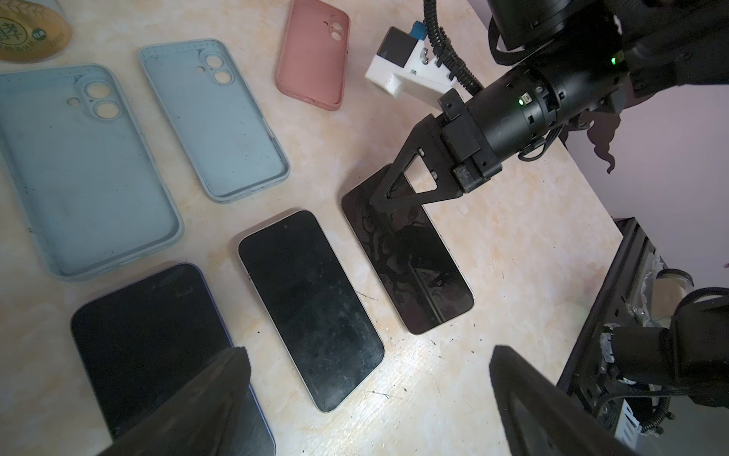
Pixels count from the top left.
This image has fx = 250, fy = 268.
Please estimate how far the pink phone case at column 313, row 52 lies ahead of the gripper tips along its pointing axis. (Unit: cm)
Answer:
30.2 cm
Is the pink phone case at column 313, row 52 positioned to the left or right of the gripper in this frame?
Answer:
left
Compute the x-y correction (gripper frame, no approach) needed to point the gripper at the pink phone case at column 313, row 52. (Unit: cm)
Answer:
left by 6.4 cm, then up by 11.7 cm
